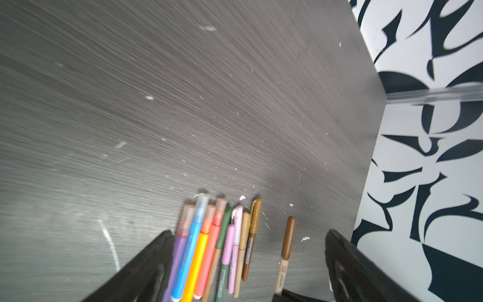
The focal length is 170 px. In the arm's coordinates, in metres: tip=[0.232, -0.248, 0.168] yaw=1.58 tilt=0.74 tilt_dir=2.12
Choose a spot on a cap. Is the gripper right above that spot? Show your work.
Cap: at (188, 209)
Going straight down, the gripper lands at: (171, 176)
Offset right in the picture: about 0.016 m
Offset up in the picture: about -0.041 m
Picture right, in the arm's axes = (cos(yaw), sin(yaw)) = (cos(1.58), sin(1.58)) = (-0.009, 1.000)
Picture up, in the arm's axes = (-sin(yaw), cos(yaw)) = (-1.000, -0.009)
Move = offset right * picture right + offset up * picture up = 0.016 * (-0.009, 1.000) + (-0.041) * (-1.000, -0.009) = (0.041, 0.016) m
Target = tip + move = (0.232, -0.248) + (0.041, 0.016) = (0.273, -0.232) m
Distance to move = sqrt(0.041^2 + 0.016^2) = 0.044 m
Lined up (within 0.02 m)? 0.044 >= 0.02, so no
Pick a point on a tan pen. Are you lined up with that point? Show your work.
Tan pen: at (247, 217)
Going straight down, the gripper lands at: (171, 176)
Offset right in the picture: about 0.111 m
Offset up in the picture: about -0.083 m
Picture right, in the arm's axes = (cos(yaw), sin(yaw)) = (cos(1.58), sin(1.58)) = (-0.009, 1.000)
Picture up, in the arm's axes = (-sin(yaw), cos(yaw)) = (-1.000, -0.009)
Move = offset right * picture right + offset up * picture up = 0.111 * (-0.009, 1.000) + (-0.083) * (-1.000, -0.009) = (0.082, 0.112) m
Target = tip + move = (0.232, -0.248) + (0.082, 0.112) = (0.314, -0.136) m
Distance to move = sqrt(0.082^2 + 0.112^2) = 0.139 m
Lined up (within 0.02 m)? 0.139 >= 0.02, so no
